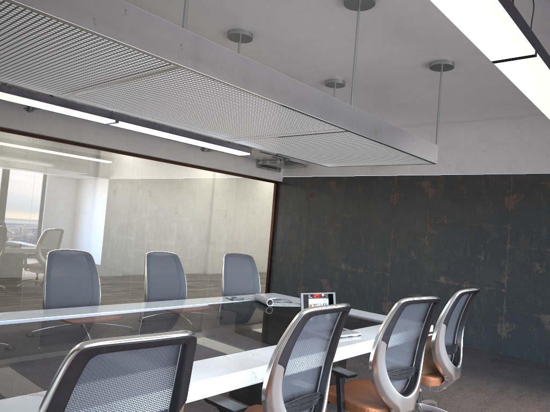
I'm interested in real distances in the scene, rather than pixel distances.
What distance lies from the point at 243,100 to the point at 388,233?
5390 millimetres

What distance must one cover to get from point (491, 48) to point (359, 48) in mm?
2577

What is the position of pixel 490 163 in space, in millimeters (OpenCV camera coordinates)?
(3151, -618, 6977)

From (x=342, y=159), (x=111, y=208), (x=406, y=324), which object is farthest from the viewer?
(x=111, y=208)

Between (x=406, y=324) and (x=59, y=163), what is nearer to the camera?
(x=406, y=324)

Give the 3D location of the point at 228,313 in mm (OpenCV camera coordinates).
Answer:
(-394, 909, 4040)

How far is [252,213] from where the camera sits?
9161mm

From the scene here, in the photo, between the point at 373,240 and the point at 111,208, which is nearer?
the point at 111,208

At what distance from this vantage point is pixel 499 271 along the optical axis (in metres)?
6.76

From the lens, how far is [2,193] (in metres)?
5.85

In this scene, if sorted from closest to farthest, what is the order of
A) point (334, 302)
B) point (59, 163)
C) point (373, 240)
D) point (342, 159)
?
point (334, 302) → point (342, 159) → point (59, 163) → point (373, 240)

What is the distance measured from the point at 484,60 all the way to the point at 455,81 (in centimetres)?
69

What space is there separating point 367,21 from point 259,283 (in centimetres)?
303

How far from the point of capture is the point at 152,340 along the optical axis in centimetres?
135

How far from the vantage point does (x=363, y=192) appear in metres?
8.33

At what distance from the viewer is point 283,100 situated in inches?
121

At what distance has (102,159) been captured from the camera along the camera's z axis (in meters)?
6.82

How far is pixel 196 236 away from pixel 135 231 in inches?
47.2

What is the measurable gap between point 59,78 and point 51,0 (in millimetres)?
1074

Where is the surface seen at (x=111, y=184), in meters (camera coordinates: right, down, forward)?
(-2.38, -0.32, 6.93)

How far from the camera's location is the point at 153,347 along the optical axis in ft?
4.47

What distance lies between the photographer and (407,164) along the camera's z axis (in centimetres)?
511

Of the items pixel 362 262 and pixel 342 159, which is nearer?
pixel 342 159
